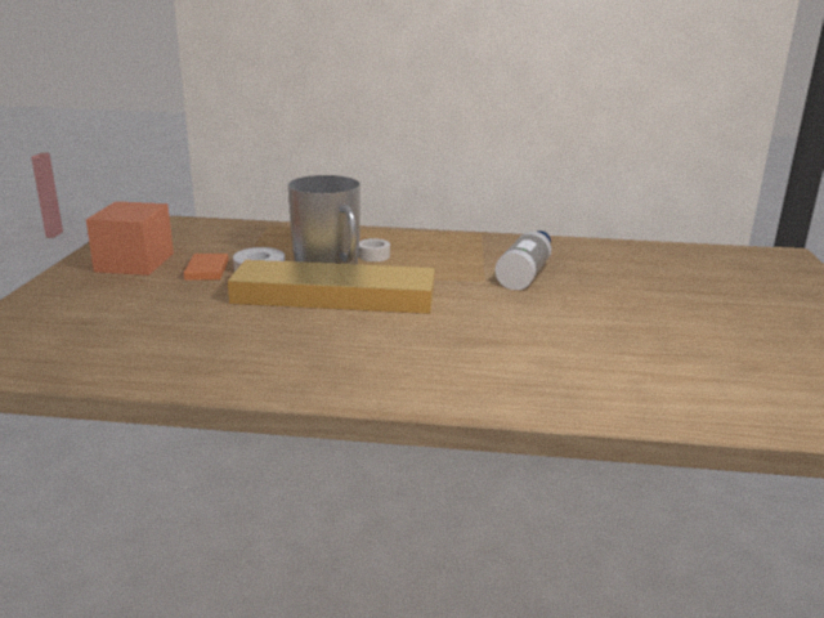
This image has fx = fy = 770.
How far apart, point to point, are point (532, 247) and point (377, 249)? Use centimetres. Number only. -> 22.5
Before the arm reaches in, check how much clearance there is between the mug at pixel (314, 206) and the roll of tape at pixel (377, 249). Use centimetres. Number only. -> 0.8
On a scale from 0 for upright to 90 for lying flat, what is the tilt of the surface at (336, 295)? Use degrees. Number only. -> 0
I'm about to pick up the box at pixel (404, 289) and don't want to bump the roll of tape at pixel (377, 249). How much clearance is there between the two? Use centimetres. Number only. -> 9.8
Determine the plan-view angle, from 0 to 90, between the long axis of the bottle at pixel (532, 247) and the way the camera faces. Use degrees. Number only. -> 23
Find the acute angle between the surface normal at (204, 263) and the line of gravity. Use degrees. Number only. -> 0
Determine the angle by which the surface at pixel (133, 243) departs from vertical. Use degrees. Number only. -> 0
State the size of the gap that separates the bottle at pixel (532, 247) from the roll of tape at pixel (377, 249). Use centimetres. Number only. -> 17.5
